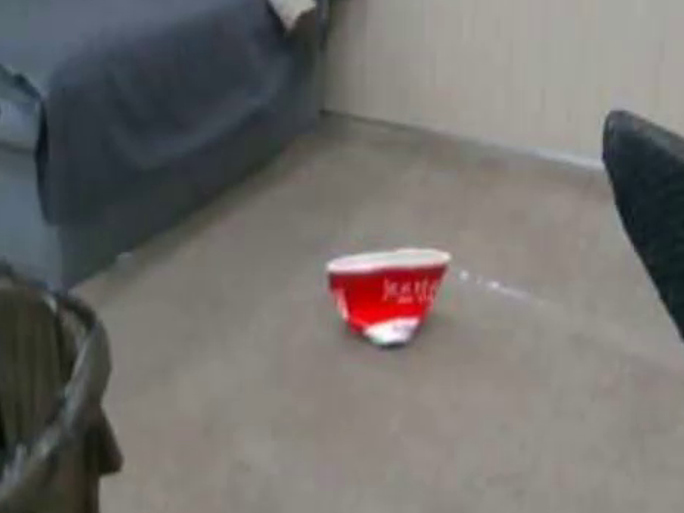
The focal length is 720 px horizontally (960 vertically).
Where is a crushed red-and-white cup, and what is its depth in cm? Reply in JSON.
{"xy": [385, 291], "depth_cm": 89.9}
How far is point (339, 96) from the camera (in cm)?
156.0
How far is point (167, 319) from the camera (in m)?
0.98
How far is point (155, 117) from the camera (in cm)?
107.7
